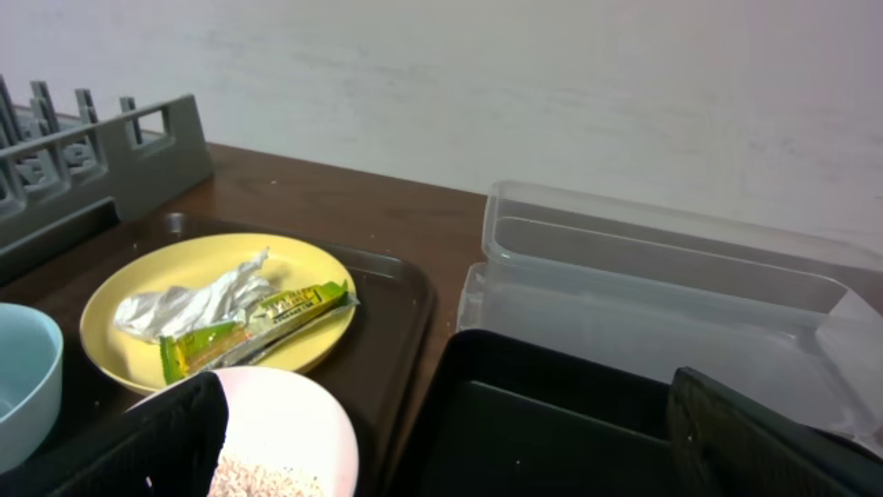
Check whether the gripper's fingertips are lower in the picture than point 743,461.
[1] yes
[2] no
2

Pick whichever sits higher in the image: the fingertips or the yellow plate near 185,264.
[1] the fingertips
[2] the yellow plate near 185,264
2

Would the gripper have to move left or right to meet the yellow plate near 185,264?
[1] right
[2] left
2

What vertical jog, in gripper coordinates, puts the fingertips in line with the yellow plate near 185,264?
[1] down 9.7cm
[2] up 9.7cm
1

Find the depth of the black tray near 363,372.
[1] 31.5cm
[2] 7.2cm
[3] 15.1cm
1

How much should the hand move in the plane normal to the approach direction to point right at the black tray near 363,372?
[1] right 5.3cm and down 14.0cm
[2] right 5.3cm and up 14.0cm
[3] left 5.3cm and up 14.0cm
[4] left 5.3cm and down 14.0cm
4

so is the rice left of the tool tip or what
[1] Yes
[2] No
1

